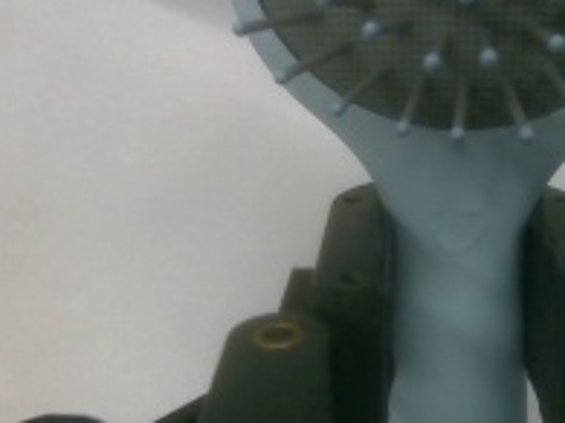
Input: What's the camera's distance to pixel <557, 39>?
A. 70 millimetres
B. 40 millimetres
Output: A
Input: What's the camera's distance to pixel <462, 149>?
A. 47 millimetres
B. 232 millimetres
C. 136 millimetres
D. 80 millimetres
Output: D
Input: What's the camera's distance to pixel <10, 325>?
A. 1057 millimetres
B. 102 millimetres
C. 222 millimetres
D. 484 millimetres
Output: C
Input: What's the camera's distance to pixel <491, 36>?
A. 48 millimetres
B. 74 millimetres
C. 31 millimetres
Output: B
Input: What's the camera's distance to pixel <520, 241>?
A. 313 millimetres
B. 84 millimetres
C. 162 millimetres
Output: B
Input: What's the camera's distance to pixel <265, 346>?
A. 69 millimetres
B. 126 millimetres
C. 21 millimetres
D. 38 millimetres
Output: A
